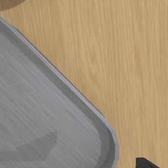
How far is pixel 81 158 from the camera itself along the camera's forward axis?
0.856 feet

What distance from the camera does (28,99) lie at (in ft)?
0.79

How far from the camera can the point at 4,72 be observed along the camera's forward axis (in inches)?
9.18

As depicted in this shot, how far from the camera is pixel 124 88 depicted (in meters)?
0.26

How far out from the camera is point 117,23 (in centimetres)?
24.8

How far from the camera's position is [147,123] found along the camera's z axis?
0.27 metres

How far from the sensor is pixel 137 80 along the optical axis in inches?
10.27

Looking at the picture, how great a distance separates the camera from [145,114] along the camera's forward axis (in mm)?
268
